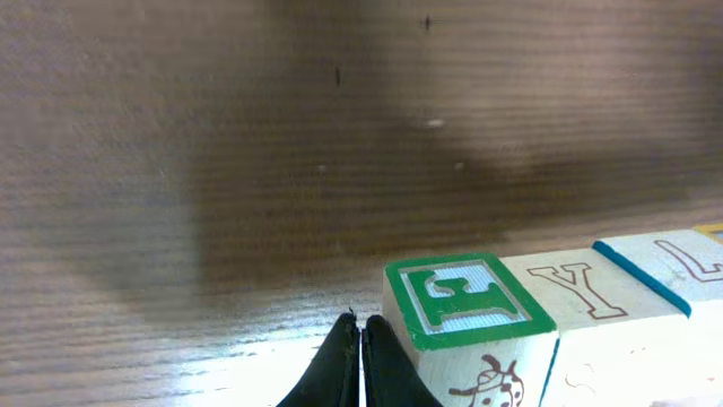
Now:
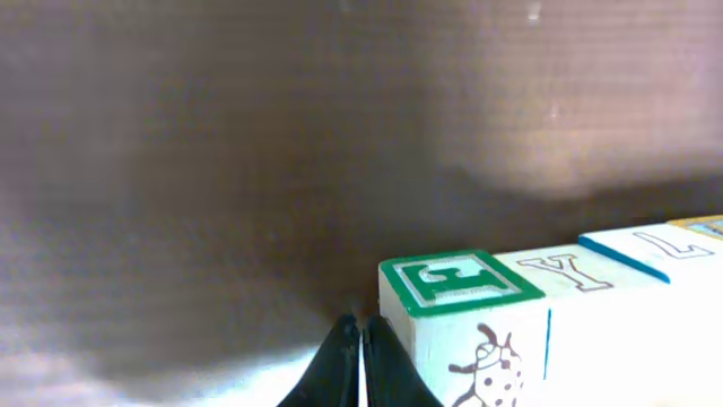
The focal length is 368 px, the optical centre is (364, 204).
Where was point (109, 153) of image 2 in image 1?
[147, 274]
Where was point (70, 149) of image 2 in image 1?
[121, 273]
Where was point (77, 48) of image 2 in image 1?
[131, 204]
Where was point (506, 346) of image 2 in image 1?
moved
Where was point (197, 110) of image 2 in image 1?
[211, 241]
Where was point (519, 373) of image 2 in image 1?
moved
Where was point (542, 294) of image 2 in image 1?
moved
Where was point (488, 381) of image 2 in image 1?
moved
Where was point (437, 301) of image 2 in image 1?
moved
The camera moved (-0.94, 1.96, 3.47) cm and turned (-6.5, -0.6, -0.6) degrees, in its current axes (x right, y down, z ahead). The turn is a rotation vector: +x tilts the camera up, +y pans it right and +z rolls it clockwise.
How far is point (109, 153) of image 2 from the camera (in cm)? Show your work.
Match in image 1: (147, 274)
Lens distortion: small
Without the rotation = (147, 274) rotated by (6.5, 0.6, 0.6) degrees = (155, 229)
Disparity in y = 229 - 153 = 76 px
Pixels from centre = 229 - 204 = 25 px
Depth = (focal length * move down - pixels from centre * move ahead) / disparity = (368 * 1.96 - 25 * 3.47) / 76 = (721.28 - 86.75) / 76 = 634.53 / 76 = 8.3 cm
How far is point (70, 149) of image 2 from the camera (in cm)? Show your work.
Match in image 1: (121, 273)
Lens distortion: small
Without the rotation = (121, 273) rotated by (6.5, 0.6, 0.6) degrees = (129, 228)
Disparity in y = 228 - 149 = 79 px
Pixels from centre = 228 - 204 = 24 px
Depth = (focal length * move down - pixels from centre * move ahead) / disparity = (368 * 1.96 - 24 * 3.47) / 79 = (721.28 - 83.28) / 79 = 638 / 79 = 8.1 cm
